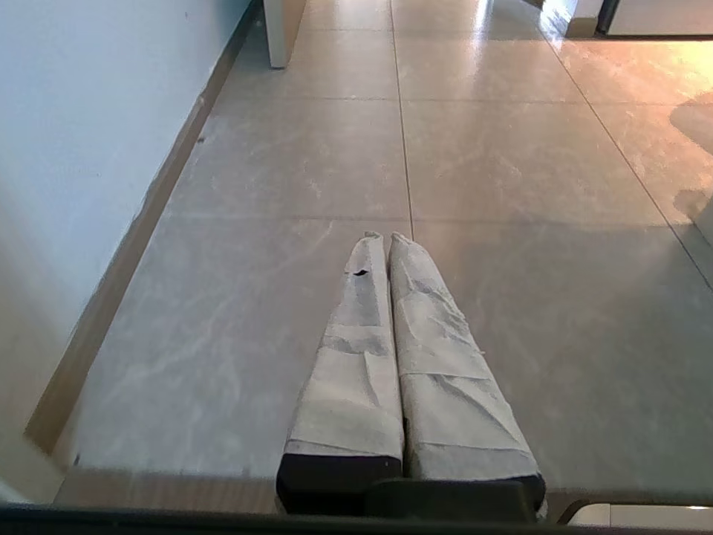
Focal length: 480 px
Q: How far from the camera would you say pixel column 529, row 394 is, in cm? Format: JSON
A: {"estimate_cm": 85.4}
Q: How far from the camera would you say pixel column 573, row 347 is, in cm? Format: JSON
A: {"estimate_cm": 93.0}
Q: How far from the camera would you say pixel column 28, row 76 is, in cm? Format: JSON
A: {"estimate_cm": 70.1}
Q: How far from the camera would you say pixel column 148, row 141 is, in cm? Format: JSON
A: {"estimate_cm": 111.8}
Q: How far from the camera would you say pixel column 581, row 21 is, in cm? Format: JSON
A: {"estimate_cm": 201.5}
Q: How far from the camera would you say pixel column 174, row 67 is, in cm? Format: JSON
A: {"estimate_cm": 128.0}
